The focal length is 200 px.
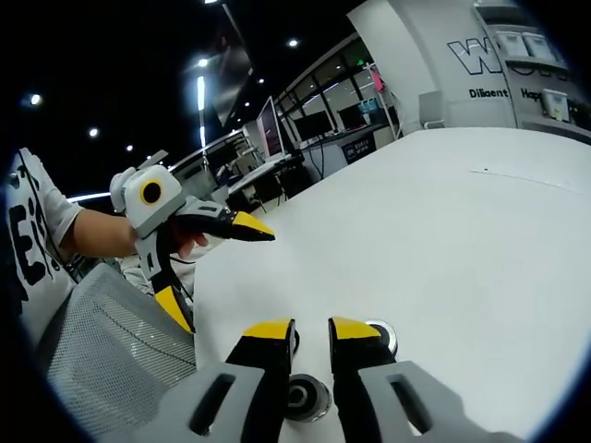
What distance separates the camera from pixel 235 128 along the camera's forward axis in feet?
15.930

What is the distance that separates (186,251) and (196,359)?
152 mm

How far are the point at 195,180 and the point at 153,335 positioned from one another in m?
5.300

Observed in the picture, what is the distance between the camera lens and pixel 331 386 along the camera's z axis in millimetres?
117

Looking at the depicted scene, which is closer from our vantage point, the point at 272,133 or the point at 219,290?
the point at 219,290

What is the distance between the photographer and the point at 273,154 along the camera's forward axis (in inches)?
31.04

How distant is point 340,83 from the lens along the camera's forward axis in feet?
10.933

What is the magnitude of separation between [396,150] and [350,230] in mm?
502

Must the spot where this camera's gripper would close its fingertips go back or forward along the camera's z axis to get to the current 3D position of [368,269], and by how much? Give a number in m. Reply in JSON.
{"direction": "forward", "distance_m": 0.093}

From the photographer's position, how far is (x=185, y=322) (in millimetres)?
125

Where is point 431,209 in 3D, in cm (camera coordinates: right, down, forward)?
(19.8, -2.6, 25.6)

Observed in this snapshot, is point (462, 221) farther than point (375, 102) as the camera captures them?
No

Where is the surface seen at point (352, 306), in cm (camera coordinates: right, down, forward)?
(4.9, 8.2, 18.3)

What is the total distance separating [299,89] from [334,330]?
18.056ft

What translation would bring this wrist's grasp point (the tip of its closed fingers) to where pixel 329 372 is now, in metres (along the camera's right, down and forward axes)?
(0.017, 0.060, 0.004)

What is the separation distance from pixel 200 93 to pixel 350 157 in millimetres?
2656

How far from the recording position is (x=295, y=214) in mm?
479

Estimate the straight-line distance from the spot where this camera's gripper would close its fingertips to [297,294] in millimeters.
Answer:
111

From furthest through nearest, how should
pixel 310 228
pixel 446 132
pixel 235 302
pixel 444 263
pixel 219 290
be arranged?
pixel 446 132 → pixel 310 228 → pixel 219 290 → pixel 235 302 → pixel 444 263

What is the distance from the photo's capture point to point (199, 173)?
4557mm

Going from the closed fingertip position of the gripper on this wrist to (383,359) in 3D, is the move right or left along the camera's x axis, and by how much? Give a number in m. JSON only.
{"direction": "right", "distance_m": 0.028}

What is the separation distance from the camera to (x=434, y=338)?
112 mm

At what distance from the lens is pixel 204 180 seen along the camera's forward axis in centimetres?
460.5

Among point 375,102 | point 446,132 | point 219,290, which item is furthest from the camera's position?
point 375,102

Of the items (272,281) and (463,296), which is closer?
(463,296)

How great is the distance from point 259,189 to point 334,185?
3355 millimetres

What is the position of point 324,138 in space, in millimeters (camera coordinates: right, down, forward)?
(291, -1245, 2575)
